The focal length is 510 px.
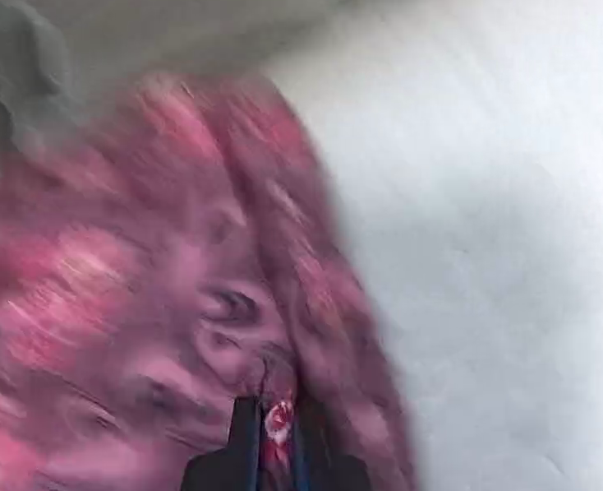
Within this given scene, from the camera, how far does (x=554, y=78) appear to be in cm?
13.8

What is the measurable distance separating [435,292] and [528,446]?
0.159ft

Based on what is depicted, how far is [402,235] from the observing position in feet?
0.480

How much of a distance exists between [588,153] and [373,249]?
70 mm

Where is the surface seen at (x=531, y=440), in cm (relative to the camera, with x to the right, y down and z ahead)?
(5.4, 4.3, 10.2)

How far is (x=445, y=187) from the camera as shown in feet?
0.475

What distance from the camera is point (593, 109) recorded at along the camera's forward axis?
127 millimetres

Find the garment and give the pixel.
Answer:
(94, 311)

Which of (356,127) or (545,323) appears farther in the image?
(356,127)

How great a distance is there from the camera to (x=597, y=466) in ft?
0.296

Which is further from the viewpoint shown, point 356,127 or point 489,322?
point 356,127

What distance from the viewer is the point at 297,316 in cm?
13.0

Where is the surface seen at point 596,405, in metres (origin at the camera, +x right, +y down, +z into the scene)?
(0.068, 0.035, 0.097)

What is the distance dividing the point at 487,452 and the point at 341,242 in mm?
77

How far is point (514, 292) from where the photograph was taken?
120 millimetres

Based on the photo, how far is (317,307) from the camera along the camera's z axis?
0.426 feet

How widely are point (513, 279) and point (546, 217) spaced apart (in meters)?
0.019

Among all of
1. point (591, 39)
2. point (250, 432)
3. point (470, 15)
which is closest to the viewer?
point (250, 432)
